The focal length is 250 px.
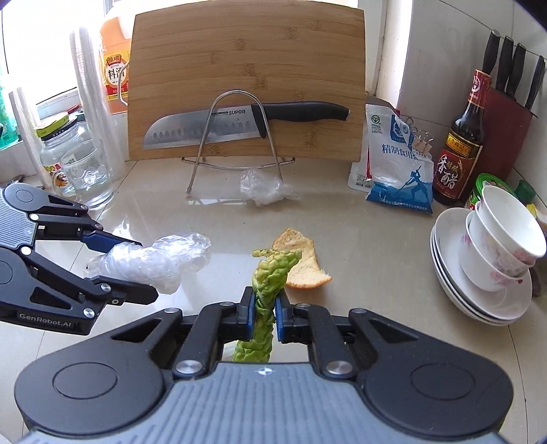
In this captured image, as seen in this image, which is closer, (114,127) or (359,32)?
(359,32)

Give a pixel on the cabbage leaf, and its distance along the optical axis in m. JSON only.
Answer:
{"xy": [269, 276], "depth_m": 0.131}

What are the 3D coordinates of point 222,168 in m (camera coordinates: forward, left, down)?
(0.426, 0.074, -0.115)

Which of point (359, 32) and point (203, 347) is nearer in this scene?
point (203, 347)

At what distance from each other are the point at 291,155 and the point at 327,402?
33.8 centimetres

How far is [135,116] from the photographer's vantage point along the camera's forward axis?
31.8cm

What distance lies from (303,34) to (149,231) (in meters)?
0.35

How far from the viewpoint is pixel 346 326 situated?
3.40 inches

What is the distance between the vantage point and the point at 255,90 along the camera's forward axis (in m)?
0.31

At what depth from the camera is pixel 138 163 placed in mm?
446

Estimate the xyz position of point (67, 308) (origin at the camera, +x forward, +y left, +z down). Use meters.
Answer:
(0.109, 0.114, 0.042)

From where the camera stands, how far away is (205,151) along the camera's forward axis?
0.34 meters

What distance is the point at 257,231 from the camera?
321 mm

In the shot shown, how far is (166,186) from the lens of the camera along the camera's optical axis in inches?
15.28

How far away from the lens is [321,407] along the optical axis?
0.04m

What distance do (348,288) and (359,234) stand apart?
8.6cm

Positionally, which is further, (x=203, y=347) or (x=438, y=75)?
(x=438, y=75)

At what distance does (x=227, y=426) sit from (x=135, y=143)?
396 millimetres
